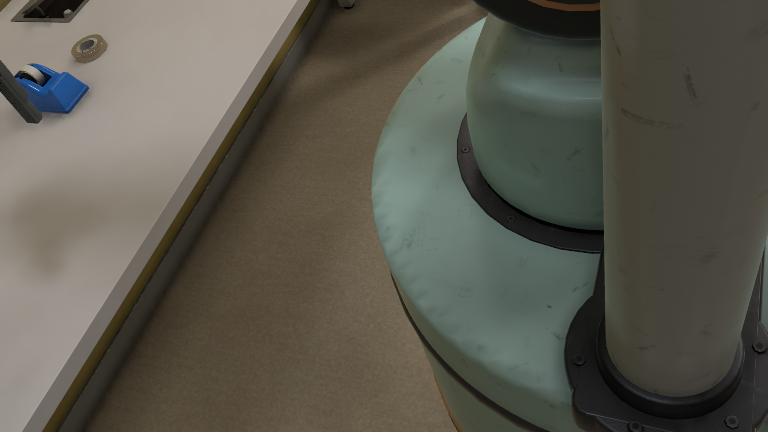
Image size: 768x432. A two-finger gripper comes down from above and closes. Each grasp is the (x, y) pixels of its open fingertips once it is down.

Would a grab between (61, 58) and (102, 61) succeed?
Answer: No

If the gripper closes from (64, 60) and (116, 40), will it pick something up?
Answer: Yes

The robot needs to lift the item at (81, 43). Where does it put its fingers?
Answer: [[68, 63], [111, 38]]

